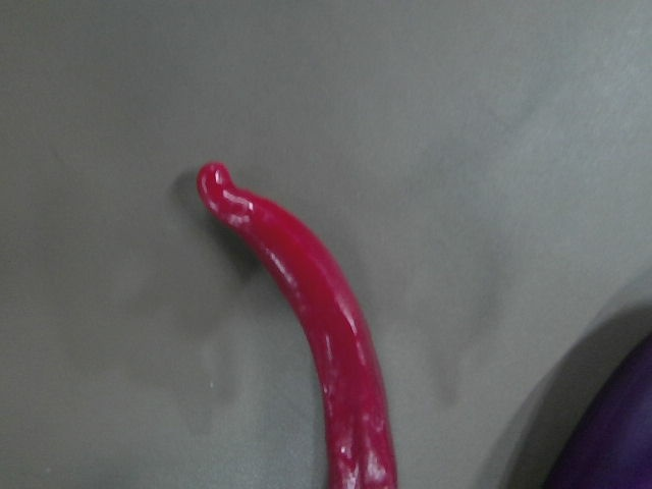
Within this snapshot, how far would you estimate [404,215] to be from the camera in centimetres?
17.4

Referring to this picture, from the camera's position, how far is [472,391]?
0.18 m

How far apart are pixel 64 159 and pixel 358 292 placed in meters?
0.11

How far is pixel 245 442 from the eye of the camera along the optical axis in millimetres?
174

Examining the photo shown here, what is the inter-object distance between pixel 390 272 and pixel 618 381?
9.4 centimetres

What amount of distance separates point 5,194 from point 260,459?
12.8cm

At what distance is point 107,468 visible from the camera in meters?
0.17

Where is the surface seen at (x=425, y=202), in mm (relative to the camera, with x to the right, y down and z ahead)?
(36, -17, 174)

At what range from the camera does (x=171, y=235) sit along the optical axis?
0.17 meters

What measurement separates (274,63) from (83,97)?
6.5 cm

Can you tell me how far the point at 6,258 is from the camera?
0.16 metres

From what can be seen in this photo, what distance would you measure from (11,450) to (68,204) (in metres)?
0.09

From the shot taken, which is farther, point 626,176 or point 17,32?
point 626,176

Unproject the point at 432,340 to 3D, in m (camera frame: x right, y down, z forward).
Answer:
(0.040, 0.035, 0.179)

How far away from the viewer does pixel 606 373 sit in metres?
0.19

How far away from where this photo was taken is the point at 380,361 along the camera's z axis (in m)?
0.18

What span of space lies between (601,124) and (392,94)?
0.08 metres

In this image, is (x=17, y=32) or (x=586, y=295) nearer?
(x=17, y=32)

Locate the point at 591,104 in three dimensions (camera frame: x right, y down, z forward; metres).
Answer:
(0.099, -0.054, 0.177)

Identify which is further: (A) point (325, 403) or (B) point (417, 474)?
(B) point (417, 474)

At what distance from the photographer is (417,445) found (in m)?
0.18
